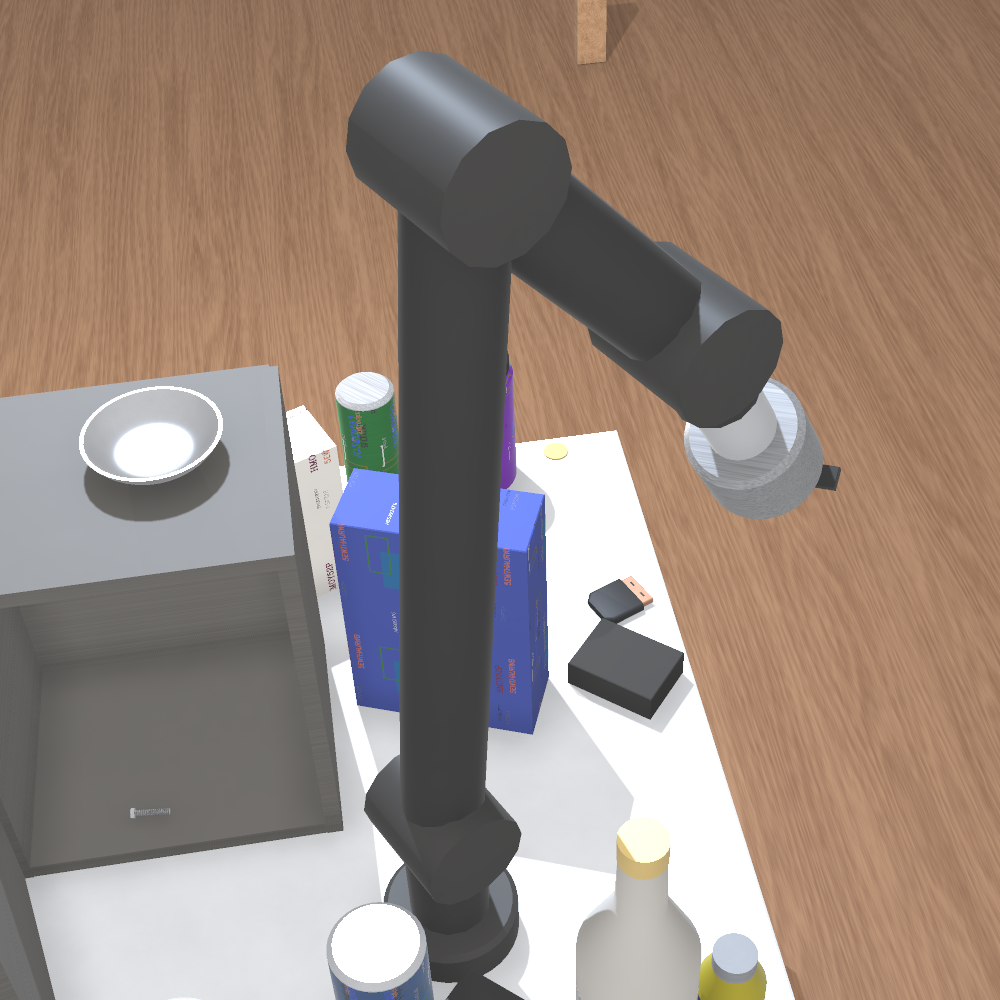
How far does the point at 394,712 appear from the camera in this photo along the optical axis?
134.8cm

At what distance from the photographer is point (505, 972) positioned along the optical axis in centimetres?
117.1

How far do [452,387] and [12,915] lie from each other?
0.497m

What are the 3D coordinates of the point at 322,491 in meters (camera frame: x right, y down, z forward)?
(-0.151, -0.007, 1.368)

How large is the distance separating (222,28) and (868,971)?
263.5cm

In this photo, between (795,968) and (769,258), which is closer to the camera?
(795,968)

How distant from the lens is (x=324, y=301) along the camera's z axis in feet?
9.584

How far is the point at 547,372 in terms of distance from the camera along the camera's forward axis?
2754mm

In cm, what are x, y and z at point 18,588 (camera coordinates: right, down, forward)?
(-31.0, 5.7, 103.6)

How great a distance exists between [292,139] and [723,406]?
2.579 meters

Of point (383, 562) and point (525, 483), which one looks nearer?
point (383, 562)

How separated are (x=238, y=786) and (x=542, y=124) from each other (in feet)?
2.345

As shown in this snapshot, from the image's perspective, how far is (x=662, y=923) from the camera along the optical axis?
3.056 ft

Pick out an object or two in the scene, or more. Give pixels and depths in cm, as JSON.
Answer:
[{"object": "bolt", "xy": [148, 812], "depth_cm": 126.2}, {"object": "box", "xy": [626, 668], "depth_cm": 133.8}]

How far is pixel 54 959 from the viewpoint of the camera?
3.910ft

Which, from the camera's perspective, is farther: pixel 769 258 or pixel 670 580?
pixel 769 258

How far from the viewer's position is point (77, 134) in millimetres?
3370

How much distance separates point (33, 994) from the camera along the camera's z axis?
3.362 ft
